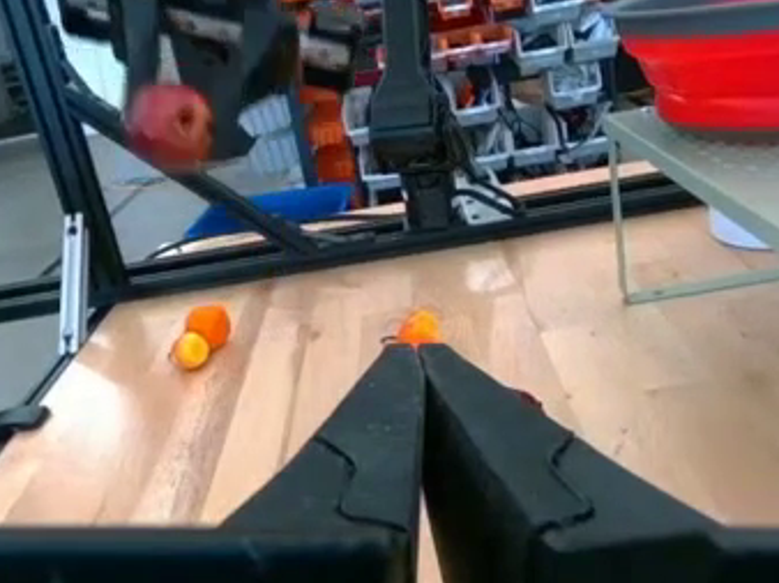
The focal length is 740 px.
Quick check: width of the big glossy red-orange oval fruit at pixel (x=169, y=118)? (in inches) 1.8 inches
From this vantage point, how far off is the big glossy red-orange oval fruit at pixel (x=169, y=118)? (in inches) 15.8 inches
